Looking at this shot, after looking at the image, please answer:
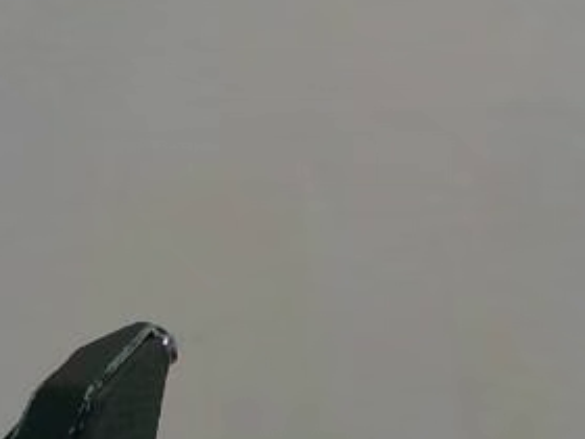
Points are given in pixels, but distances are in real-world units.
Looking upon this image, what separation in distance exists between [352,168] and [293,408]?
0.083 m

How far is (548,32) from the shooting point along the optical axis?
0.952 feet

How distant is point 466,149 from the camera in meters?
0.252

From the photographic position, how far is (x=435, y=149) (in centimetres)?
25.3

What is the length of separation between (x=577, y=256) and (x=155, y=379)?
5.79 inches

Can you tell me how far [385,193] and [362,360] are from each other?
58 millimetres

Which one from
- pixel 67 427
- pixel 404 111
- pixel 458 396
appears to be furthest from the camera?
pixel 404 111

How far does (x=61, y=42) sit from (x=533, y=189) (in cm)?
17.7

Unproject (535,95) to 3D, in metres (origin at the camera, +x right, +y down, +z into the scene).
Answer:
(0.078, -0.040, 0.267)

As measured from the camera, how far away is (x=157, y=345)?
0.353 ft

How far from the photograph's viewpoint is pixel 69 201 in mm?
255

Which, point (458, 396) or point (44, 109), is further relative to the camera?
point (44, 109)

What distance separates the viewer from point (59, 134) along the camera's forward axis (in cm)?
27.8

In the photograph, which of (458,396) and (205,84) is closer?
(458,396)

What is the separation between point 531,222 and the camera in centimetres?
22.9

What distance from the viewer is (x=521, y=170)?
24.4 centimetres

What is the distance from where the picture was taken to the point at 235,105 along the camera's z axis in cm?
27.7

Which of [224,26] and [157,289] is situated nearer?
[157,289]

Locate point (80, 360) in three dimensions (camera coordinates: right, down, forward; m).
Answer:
(-0.023, 0.015, 0.094)

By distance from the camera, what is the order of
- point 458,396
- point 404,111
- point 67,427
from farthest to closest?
point 404,111 → point 458,396 → point 67,427

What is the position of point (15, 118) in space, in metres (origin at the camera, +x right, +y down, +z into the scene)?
(-0.090, -0.033, 0.287)

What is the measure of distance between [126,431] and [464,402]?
11.6 centimetres

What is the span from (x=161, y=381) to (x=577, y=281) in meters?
0.138
